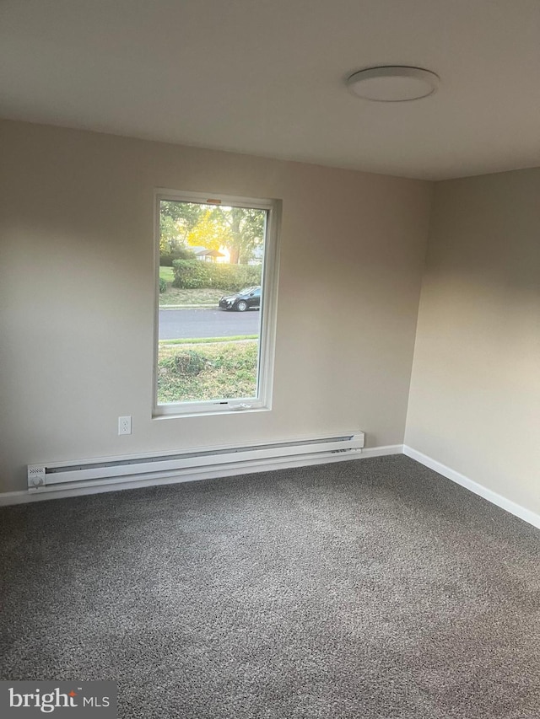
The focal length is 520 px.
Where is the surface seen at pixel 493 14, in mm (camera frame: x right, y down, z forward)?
(533, -824, 1232)

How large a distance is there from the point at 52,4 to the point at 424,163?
7.93 feet

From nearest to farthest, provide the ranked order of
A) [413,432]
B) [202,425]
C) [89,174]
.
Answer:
[89,174] < [202,425] < [413,432]

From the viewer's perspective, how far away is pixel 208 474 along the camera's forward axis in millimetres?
3521

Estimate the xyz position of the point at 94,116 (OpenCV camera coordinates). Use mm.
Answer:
(-849, -1172, 2490)

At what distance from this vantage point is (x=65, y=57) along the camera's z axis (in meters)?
1.68

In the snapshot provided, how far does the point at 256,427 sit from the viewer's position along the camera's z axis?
364cm

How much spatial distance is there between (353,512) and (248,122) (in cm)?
227

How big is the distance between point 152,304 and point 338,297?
4.36 feet

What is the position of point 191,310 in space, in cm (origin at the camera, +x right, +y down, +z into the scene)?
(-52, -32, 341)

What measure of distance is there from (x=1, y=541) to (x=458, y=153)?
3.17 m

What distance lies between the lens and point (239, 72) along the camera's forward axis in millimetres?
1714

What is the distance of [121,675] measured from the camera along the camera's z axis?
6.11ft

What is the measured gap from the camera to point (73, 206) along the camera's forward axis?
288cm

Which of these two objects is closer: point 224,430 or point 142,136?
point 142,136

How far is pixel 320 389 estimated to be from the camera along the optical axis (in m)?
3.79

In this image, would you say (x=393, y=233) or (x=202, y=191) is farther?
(x=393, y=233)

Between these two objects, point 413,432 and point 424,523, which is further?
point 413,432

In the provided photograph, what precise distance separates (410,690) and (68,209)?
2.80 metres

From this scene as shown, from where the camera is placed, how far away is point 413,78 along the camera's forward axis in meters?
1.66

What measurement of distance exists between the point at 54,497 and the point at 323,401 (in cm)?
191

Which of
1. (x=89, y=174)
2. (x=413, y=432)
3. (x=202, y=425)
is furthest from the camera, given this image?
(x=413, y=432)

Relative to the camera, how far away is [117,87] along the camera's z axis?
1.97m
